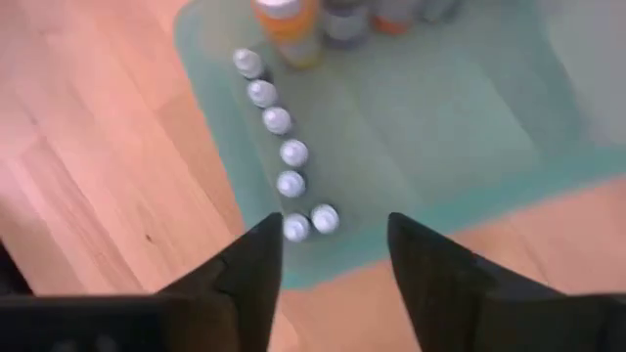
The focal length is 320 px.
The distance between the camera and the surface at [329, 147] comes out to 9.8 inches.
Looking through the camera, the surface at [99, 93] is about 10.6 inches away.
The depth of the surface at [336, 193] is 9.9 inches.
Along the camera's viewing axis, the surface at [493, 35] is 9.2 inches out.
